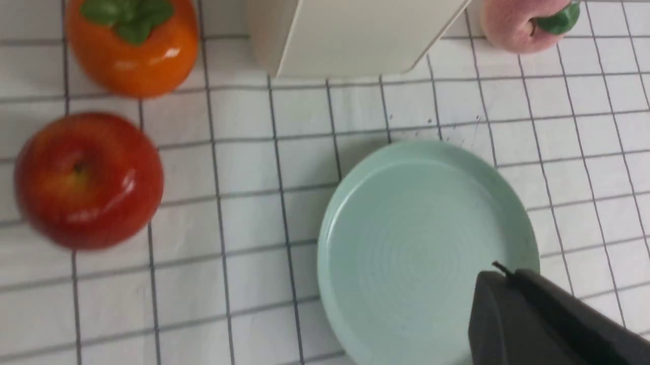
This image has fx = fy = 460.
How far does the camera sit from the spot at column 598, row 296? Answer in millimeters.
421

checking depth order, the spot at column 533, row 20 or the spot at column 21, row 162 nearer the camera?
spot at column 21, row 162

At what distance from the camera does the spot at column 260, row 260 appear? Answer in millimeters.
341

